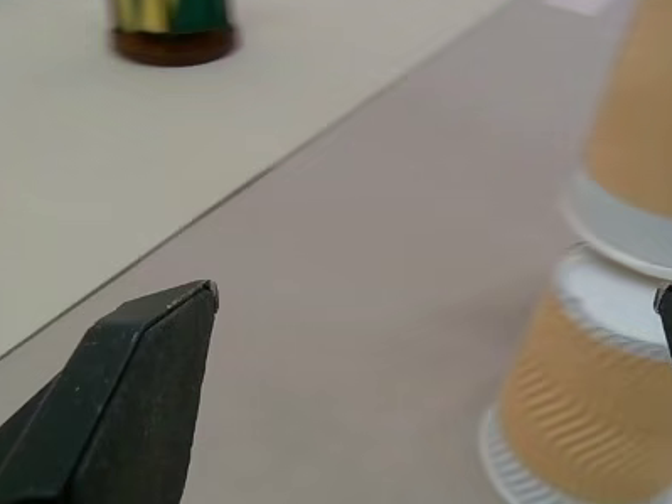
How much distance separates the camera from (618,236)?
18.5 centimetres

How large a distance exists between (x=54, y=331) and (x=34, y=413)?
0.244 metres

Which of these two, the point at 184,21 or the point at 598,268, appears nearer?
the point at 598,268

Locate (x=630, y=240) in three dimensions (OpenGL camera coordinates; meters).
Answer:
(0.084, 0.003, -0.183)

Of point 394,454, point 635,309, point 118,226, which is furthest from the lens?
point 118,226

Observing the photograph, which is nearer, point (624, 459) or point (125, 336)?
point (125, 336)

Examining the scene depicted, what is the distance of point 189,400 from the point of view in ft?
0.298

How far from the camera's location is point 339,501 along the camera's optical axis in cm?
22.5

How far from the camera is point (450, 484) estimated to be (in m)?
0.230

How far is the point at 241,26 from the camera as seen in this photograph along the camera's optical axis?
23.27 inches

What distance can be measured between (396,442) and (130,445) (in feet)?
0.612

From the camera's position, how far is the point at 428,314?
30.1 centimetres

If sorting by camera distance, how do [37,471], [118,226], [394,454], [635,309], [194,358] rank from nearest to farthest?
[37,471]
[194,358]
[635,309]
[394,454]
[118,226]

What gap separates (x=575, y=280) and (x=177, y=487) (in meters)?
0.141

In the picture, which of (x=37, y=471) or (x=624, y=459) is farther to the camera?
(x=624, y=459)

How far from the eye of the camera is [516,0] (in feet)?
2.228

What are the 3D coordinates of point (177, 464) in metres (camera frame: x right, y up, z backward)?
(-0.020, -0.027, -0.086)

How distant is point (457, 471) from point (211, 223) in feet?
0.617

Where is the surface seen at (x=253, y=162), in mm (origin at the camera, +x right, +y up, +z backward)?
(-49, 54, -408)

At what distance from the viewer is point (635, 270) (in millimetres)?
190

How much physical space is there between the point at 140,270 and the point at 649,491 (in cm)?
23.8

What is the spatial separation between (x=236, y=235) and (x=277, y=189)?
0.159 ft

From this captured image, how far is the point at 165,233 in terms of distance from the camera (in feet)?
1.142
